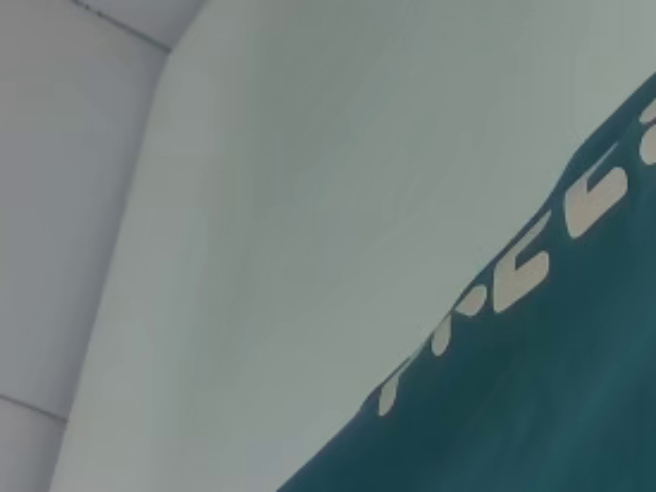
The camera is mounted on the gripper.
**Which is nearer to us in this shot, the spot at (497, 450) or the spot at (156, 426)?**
spot at (497, 450)

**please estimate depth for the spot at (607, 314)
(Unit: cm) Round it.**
46

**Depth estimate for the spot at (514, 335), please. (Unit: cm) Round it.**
52

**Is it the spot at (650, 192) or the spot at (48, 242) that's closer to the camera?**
spot at (650, 192)

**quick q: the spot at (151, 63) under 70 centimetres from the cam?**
no

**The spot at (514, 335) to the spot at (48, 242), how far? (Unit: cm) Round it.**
75

